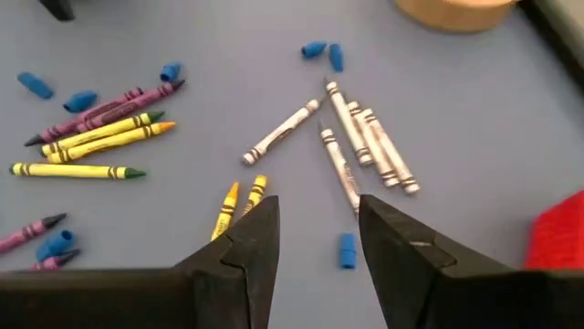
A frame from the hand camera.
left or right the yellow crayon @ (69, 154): Left.
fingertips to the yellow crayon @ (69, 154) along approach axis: 4 inches.
